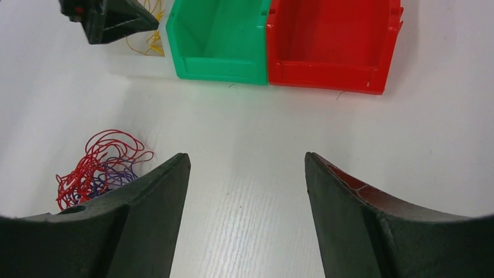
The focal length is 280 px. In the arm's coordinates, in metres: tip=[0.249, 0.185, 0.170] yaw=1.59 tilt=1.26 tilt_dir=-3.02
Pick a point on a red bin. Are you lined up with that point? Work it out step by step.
Red bin: at (334, 23)
Going straight down, the gripper lands at: (292, 192)
Gap right in the picture ≈ 0.065 m
Gap up in the picture ≈ 0.203 m
Picture right, in the arm's axes = (cos(yaw), sin(yaw)) = (cos(1.59), sin(1.59)) = (-0.019, 1.000)
Picture up, in the arm's axes = (-sin(yaw), cos(yaw)) = (-1.000, -0.019)
Move = gap right * picture right + gap up * picture up = 0.065 * (-0.019, 1.000) + 0.203 * (-1.000, -0.019) = (-0.204, 0.061) m
New position = tip + move = (0.249, 0.185) + (-0.204, 0.061) = (0.045, 0.246) m
Distance to move = sqrt((-0.204)^2 + 0.061^2) = 0.213 m
Lined up (within 0.02 m)? 0.213 >= 0.02, so no
